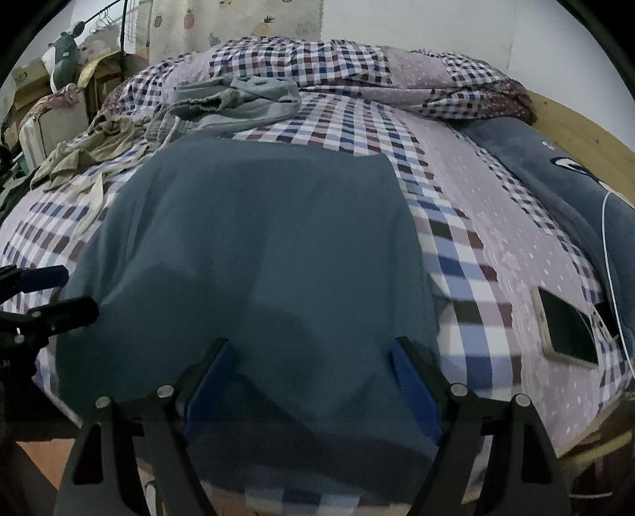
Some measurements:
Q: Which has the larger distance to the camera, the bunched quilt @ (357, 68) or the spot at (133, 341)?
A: the bunched quilt @ (357, 68)
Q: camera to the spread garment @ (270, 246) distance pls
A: 6.0in
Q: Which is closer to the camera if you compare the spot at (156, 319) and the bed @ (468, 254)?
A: the spot at (156, 319)
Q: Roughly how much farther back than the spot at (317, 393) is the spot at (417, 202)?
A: 5.9in
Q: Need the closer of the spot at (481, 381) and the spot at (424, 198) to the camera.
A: the spot at (481, 381)
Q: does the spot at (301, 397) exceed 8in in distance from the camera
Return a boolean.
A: false
